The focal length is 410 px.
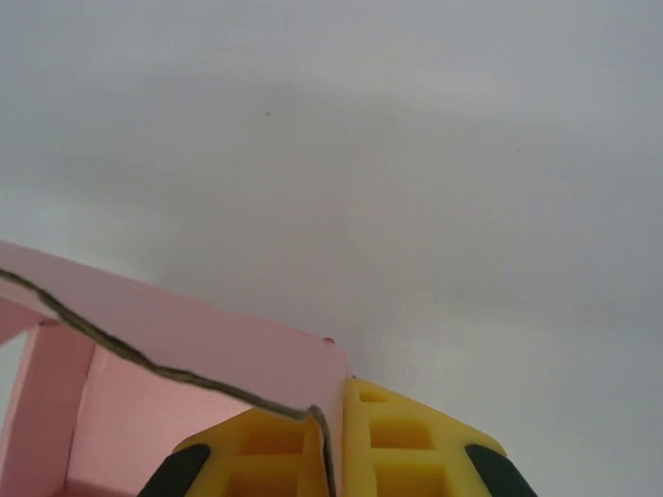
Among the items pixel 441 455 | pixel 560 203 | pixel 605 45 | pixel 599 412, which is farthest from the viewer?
pixel 605 45

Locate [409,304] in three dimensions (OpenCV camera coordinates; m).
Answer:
(0.045, 0.034, 0.239)

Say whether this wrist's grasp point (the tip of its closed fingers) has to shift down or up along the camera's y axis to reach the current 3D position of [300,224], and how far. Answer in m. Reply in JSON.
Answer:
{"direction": "up", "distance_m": 0.051}

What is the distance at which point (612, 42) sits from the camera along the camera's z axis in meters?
0.283

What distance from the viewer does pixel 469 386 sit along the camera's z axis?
0.723 feet

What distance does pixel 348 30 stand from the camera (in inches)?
12.39

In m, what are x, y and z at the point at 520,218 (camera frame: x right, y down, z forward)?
(0.115, -0.018, 0.248)

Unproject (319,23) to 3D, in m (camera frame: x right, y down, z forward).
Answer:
(-0.011, -0.179, 0.321)

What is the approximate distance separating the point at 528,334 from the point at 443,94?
17.1 cm

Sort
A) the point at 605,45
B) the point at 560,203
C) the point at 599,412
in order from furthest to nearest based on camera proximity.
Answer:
1. the point at 605,45
2. the point at 560,203
3. the point at 599,412

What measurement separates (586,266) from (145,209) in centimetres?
28.6

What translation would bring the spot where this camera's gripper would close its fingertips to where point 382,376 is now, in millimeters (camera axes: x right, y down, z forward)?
(27, 37, 134)

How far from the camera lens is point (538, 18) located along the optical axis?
298 millimetres

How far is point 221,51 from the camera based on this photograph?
32.3 centimetres

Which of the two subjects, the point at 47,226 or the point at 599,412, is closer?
the point at 599,412

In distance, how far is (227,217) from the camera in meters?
0.272

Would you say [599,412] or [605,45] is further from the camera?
[605,45]

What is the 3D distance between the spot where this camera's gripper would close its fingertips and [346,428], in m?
0.024

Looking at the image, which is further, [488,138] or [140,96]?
[140,96]

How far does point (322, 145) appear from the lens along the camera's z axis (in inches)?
11.13

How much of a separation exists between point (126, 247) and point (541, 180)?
276 millimetres

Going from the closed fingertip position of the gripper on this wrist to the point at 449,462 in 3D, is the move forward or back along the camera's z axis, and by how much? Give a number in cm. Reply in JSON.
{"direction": "back", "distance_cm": 3.5}

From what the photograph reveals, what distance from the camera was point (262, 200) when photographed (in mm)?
274

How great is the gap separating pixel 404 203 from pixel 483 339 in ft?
0.312

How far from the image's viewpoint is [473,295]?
236 mm

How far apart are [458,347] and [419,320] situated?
2.6cm

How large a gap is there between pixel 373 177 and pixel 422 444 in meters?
0.216
